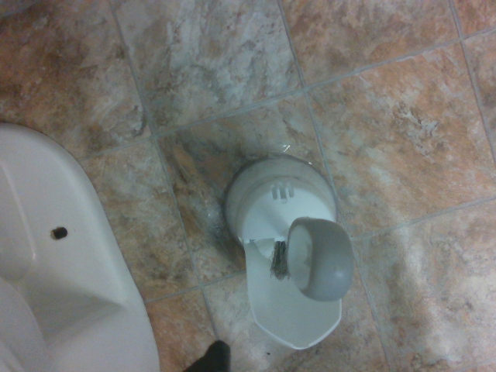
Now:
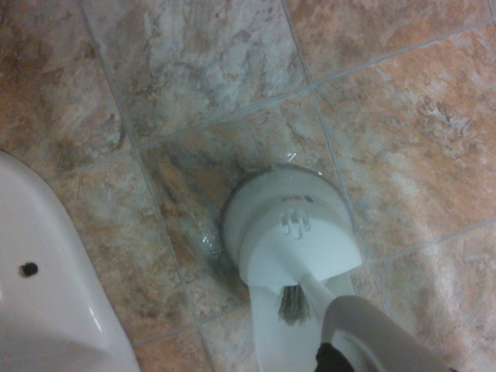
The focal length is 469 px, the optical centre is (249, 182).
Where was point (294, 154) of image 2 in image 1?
[288, 146]
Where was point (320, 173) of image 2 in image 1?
[310, 163]
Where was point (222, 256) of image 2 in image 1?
[224, 230]
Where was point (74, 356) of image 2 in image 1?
[95, 307]
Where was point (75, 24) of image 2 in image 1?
[109, 29]
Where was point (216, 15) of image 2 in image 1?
[227, 27]
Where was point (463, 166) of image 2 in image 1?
[432, 161]
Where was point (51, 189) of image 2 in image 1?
[82, 167]
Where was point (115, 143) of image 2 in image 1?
[137, 130]
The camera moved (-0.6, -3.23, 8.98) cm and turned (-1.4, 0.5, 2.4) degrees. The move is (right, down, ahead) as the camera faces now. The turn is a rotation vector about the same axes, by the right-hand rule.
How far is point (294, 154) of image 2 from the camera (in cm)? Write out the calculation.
Same point in image 1: (288, 146)
Lens distortion: small
Corrected for the turn = (288, 146) rotated by (1.4, -0.5, -2.4) degrees = (282, 133)
Shift in y = 133 - 154 = -21 px
Pixels from centre = 133 - 182 = -49 px
Depth = (focal length * move down - pixels from centre * move ahead) / shift = (469 * (-3.23) - (-49) * 8.98) / (-21) = (-1514.87 - (-440.02)) / (-21) = -1074.85 / (-21) = 51.2 cm
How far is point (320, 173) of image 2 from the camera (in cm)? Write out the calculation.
Same point in image 1: (310, 163)
Lens distortion: small
Corrected for the turn = (310, 163) rotated by (1.4, -0.5, -2.4) degrees = (305, 149)
Shift in y = 149 - 173 = -24 px
Pixels from centre = 149 - 182 = -33 px
Depth = (focal length * move down - pixels from centre * move ahead) / shift = (469 * (-3.23) - (-33) * 8.98) / (-24) = (-1514.87 - (-296.34)) / (-24) = -1218.53 / (-24) = 50.8 cm
